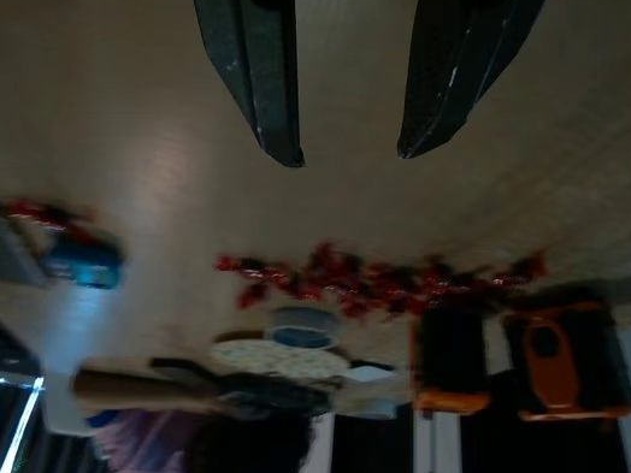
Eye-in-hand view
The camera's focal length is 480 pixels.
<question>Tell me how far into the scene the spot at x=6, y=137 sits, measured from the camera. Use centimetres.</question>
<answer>Roughly 28.8 cm.</answer>
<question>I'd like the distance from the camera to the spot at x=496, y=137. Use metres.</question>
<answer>Roughly 0.247 m.</answer>
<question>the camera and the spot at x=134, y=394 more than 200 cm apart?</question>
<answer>No.</answer>
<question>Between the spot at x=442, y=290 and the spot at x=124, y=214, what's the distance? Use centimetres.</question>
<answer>Roughly 25.9 cm.</answer>
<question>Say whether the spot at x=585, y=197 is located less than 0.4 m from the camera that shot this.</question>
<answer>Yes.</answer>
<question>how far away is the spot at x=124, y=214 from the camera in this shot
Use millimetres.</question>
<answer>Roughly 361 mm.</answer>
